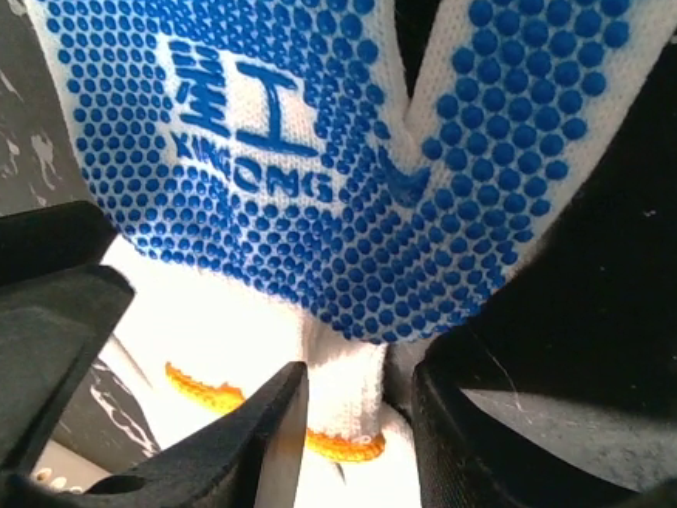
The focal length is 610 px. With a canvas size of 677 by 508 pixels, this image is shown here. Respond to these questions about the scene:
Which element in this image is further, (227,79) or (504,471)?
(227,79)

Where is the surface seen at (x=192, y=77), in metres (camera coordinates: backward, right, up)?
(-0.132, -0.031, 0.037)

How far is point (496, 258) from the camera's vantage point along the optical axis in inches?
4.17

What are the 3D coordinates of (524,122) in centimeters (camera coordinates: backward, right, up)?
(-9.2, 2.8, 2.0)

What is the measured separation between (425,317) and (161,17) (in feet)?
0.26

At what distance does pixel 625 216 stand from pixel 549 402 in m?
0.05

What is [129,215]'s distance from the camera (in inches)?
6.15

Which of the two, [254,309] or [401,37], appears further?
[254,309]

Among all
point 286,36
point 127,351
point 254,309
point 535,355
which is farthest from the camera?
point 127,351

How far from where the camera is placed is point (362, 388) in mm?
149

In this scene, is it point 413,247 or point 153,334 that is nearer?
point 413,247

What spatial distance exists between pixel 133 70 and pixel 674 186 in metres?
0.11

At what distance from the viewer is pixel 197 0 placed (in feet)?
0.37

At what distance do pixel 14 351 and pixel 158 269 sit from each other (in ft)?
0.15

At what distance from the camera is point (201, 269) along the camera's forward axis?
0.16 m

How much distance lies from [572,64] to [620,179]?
2.2cm

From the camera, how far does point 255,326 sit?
0.15 meters

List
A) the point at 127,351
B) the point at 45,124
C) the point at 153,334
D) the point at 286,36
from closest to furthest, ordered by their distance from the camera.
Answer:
the point at 286,36, the point at 45,124, the point at 153,334, the point at 127,351

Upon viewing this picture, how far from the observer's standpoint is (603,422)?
12.3cm

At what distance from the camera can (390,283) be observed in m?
0.12

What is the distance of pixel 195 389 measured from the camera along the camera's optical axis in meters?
0.18

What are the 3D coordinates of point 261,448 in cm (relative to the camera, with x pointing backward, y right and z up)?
(-8.7, -1.1, -2.8)

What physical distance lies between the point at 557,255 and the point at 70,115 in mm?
121
